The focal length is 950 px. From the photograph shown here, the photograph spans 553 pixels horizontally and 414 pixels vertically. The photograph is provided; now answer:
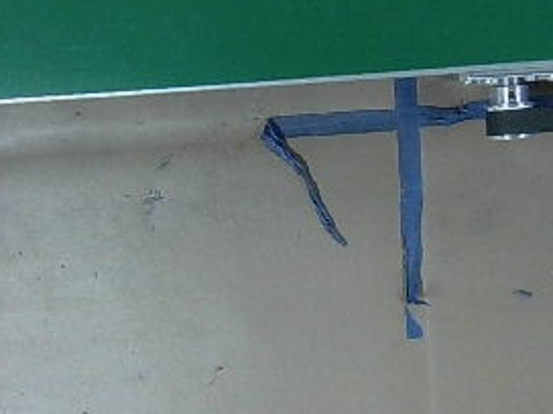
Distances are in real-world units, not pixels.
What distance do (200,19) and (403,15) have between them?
75 mm

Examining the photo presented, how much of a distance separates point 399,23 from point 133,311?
0.185 m

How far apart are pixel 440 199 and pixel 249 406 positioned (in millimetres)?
132

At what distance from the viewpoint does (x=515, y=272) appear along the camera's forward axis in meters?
0.429

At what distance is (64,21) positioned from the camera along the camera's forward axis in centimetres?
36.1

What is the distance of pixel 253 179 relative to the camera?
432 millimetres

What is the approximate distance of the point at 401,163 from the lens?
42.7 cm

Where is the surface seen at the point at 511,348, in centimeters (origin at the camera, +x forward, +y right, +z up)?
(43.2, 10.9, -6.6)

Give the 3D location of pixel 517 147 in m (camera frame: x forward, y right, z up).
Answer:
(0.423, 0.108, 0.027)

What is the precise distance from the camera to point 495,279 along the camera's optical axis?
429 mm

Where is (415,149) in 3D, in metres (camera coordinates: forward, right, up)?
(0.426, 0.063, 0.026)

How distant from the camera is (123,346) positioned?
0.445 meters

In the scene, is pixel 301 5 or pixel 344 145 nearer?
pixel 301 5

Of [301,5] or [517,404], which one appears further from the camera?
[517,404]

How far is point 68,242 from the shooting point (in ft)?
1.447

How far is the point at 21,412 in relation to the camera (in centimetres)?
45.1

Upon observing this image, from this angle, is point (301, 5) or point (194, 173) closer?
point (301, 5)

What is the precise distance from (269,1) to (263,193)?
10.5 centimetres

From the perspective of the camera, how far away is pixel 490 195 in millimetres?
426

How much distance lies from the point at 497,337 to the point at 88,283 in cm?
19.1

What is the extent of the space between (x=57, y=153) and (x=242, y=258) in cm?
9.6
